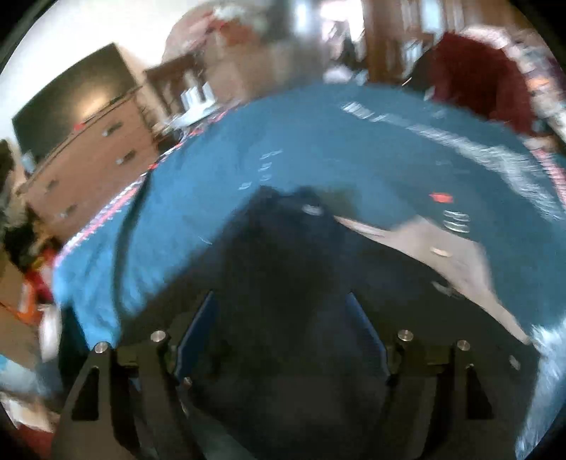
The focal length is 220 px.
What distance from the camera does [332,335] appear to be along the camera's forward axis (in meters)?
0.194

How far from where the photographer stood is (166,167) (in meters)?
0.507

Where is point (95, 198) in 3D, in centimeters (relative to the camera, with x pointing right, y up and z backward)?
(-99.1, 20.5, -84.0)

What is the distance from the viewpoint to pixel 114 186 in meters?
0.906

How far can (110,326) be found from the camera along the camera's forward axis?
0.804 ft

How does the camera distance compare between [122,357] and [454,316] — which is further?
[454,316]

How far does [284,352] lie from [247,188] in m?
0.298

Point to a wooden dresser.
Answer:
[88, 159]

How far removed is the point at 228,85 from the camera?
1.230 meters

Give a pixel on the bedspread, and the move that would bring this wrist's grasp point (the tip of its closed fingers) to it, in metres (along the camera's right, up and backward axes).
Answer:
(283, 141), offset (0.007, 0.259, -0.345)

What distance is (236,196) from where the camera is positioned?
39.1cm

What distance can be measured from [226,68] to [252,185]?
136.3 centimetres

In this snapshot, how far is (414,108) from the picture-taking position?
0.540 metres

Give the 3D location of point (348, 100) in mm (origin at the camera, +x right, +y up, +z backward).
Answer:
(234, 459, -600)

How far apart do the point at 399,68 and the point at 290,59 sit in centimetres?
92.9

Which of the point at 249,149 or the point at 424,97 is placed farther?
the point at 424,97

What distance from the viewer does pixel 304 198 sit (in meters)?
0.339

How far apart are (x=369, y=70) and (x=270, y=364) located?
76.73 inches

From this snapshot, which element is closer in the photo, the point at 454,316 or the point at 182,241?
the point at 454,316
